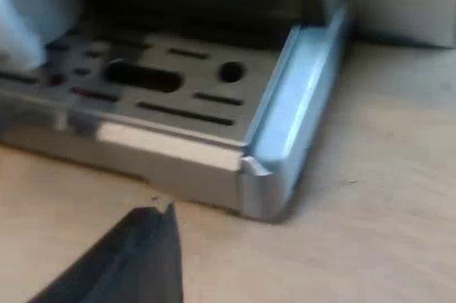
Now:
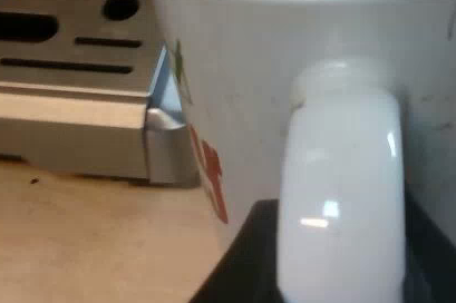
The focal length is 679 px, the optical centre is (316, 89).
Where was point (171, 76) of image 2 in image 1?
[265, 130]
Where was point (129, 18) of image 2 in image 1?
[237, 81]
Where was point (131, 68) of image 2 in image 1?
[233, 122]
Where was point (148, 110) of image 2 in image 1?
[243, 158]
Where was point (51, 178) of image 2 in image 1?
[167, 199]
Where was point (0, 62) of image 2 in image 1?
[137, 105]
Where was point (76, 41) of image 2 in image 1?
[195, 95]
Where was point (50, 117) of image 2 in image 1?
[169, 154]
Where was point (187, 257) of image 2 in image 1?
[262, 278]
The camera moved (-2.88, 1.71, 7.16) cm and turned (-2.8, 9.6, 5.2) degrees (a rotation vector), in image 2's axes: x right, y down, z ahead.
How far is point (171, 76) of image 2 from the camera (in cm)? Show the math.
Match in image 1: (265, 130)
Lens distortion: small
Corrected for the turn = (265, 130) rotated by (2.8, -9.6, -5.2) degrees = (151, 107)
Disparity in y = 107 − 76 = 31 px
Pixels from centre = 107 − 89 = 18 px
Depth = (focal length × move down − pixels from centre × move ahead) / disparity = (679 × 1.71 − 18 × 7.16) / 31 = (1161.09 − 128.88) / 31 = 1032.21 / 31 = 33.3 cm
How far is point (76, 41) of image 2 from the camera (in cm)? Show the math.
Match in image 1: (195, 95)
Lens distortion: small
Corrected for the turn = (195, 95) rotated by (2.8, -9.6, -5.2) degrees = (72, 78)
Disparity in y = 78 − 41 = 37 px
Pixels from centre = 78 − 89 = -11 px
Depth = (focal length × move down − pixels from centre × move ahead) / disparity = (679 × 1.71 − (-11) × 7.16) / 37 = (1161.09 − (-78.76)) / 37 = 1239.85 / 37 = 33.5 cm
